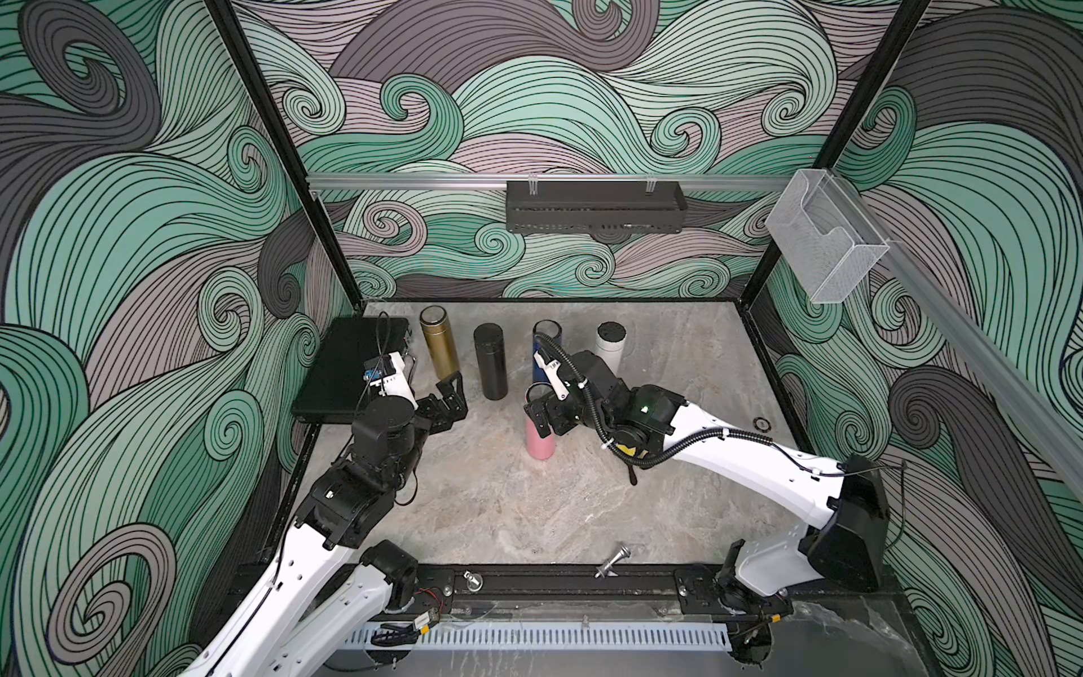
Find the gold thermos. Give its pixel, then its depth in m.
(435, 323), 0.894 m
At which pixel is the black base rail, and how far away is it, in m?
(588, 588), 0.761 m
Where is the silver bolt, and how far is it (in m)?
(607, 571), 0.773 m
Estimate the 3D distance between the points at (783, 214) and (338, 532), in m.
1.110
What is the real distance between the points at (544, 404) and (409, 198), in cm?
67.0
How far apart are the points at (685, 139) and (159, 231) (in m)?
0.989
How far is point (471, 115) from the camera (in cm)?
88.0
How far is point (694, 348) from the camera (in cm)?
112.5
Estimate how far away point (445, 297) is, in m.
1.257
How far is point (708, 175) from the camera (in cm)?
97.8
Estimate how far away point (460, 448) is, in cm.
93.6
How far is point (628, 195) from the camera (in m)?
0.981
